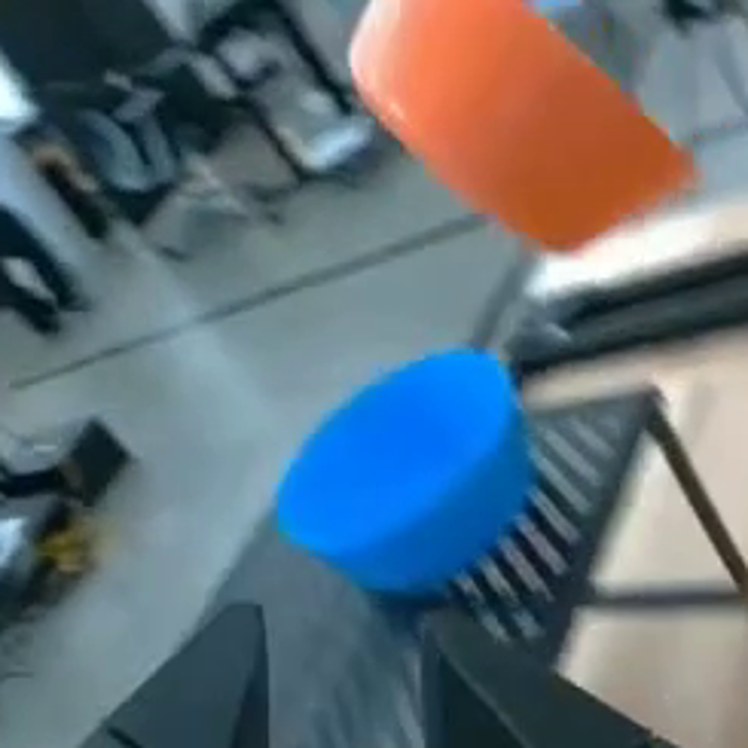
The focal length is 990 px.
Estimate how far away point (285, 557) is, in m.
0.513
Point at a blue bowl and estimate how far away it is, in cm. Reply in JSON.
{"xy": [364, 490], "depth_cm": 46.8}
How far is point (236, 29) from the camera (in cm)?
417.5
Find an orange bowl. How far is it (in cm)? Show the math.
Position in the image: (514, 117)
Endpoints: (436, 175), (561, 36)
Apparent size = sqrt((561 - 436)**2 + (175 - 36)**2) = 187 px
Actual size ~ 4.6 cm
Distance from the camera = focal length * actual size / apparent size = 990 * 4.6 / 187 = 24.4 cm
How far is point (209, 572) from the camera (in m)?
2.870
